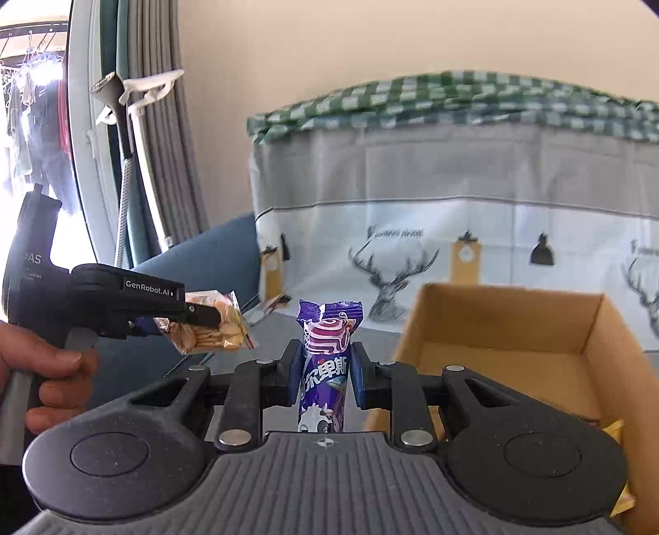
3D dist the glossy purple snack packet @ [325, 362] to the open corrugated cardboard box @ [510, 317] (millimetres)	363
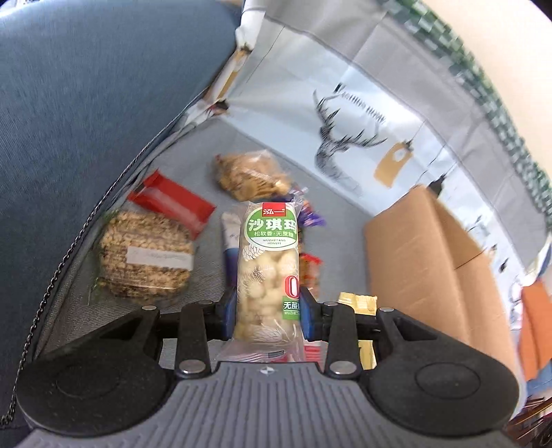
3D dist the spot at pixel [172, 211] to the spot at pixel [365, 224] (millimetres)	343
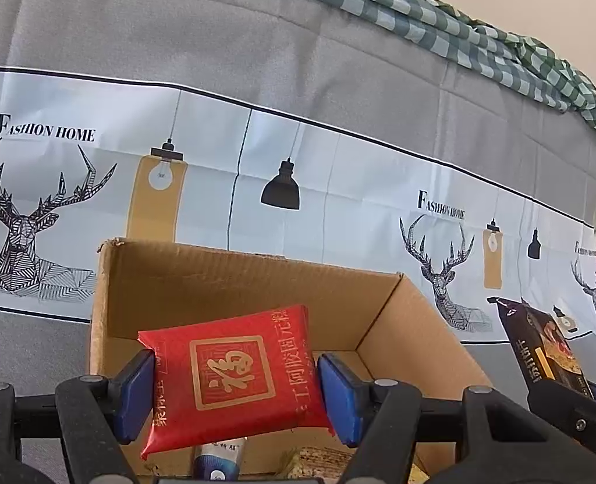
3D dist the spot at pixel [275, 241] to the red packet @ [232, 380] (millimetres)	454
